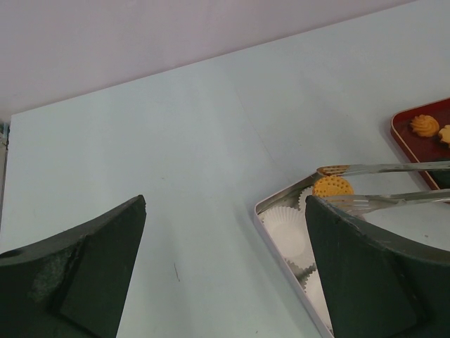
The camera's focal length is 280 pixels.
Using clock directions with 12 straight ahead, is the orange round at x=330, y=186 nearer 9 o'clock or 3 o'clock for someone behind the camera facing the same way? Answer: 3 o'clock
In the picture, is moving to the orange round from the centre a move away from or towards the left edge? Answer: away from
